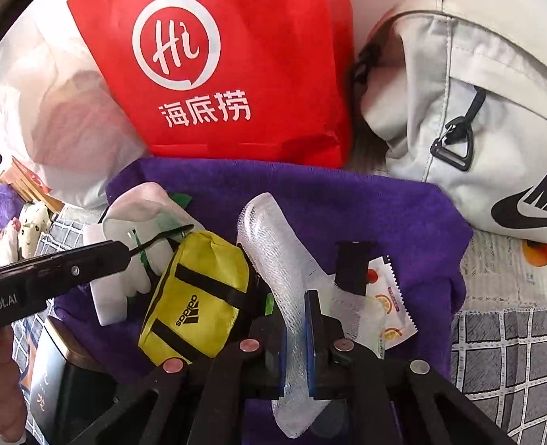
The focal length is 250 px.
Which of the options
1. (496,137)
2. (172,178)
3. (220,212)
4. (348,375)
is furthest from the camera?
(172,178)

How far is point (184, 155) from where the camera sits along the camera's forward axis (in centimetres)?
24.8

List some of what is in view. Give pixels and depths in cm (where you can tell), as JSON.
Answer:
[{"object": "foam net sleeve", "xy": [275, 258]}, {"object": "yellow pouch", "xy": [200, 298], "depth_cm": 15.6}]

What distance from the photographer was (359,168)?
0.233 m

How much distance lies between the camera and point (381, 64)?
16.6cm

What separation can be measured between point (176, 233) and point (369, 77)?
0.699ft

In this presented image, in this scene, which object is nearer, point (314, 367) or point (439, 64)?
point (314, 367)

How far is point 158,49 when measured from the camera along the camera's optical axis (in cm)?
14.1

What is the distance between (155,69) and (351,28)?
172 mm

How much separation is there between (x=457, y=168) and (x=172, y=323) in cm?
23.0

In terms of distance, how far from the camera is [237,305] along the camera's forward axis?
146mm

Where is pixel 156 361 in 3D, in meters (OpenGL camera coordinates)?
(-0.086, -0.096, -0.140)

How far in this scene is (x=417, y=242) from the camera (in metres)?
0.148

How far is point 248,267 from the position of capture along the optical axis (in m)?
0.157

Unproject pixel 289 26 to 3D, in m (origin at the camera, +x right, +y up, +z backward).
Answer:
(0.006, 0.119, -0.113)

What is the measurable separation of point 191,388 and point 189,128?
212 mm

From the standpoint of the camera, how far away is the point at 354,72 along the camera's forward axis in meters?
0.184

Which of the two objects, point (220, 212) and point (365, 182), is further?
point (220, 212)
